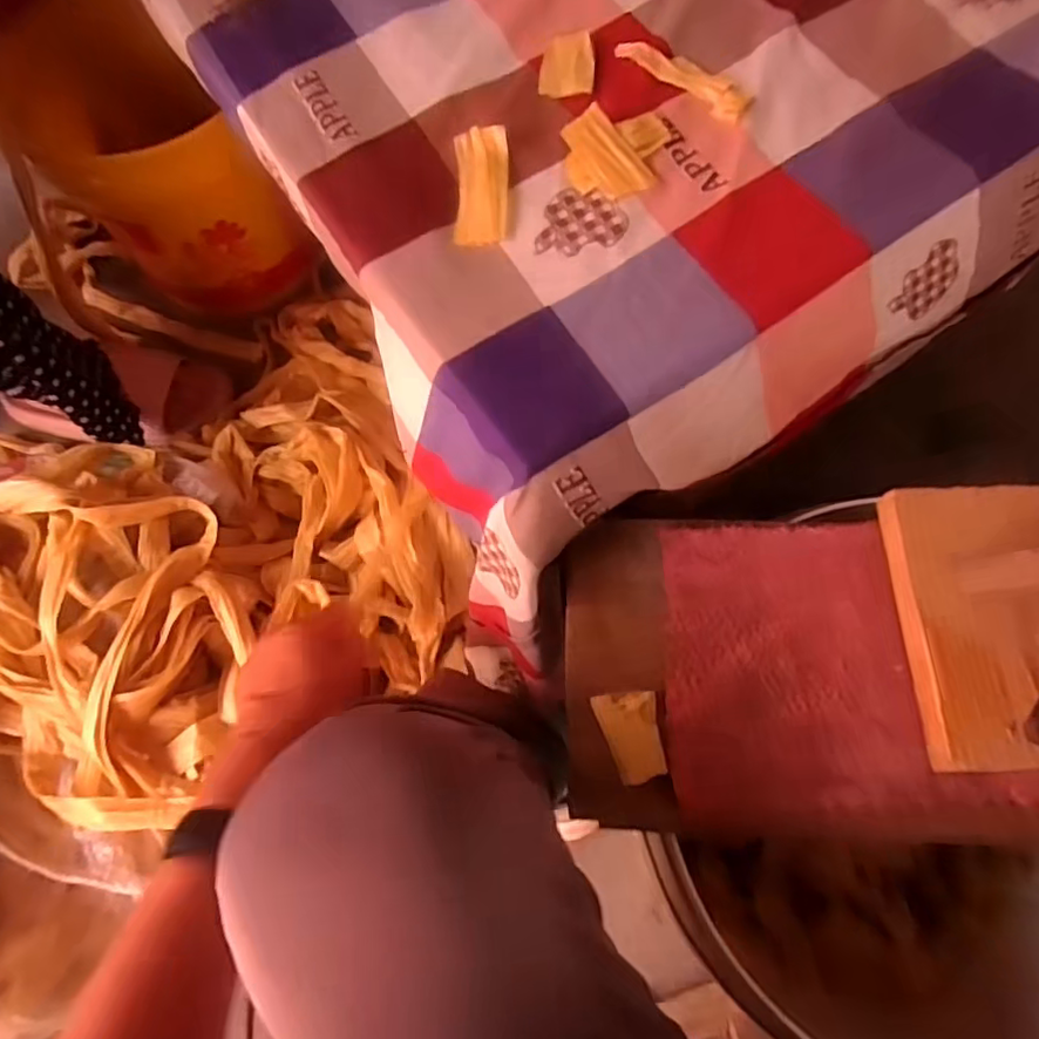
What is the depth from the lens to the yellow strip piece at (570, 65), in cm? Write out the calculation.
Edges: (566, 35), (566, 98)
Real size across the line of sight ≈ 3.6 cm
Size in the image = 98 - 35 = 63 px
Focal length ≈ 690 px
Depth = focal length · real size / size in the image = 690 · 3.6 / 63 = 39.4 cm
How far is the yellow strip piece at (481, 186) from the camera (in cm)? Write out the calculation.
Edges: (482, 127), (481, 247)
Real size across the line of sight ≈ 6.2 cm
Size in the image = √((482 - 481)² + (247 - 127)²) = 120 px
Depth = focal length · real size / size in the image = 690 · 6.2 / 120 = 35.6 cm
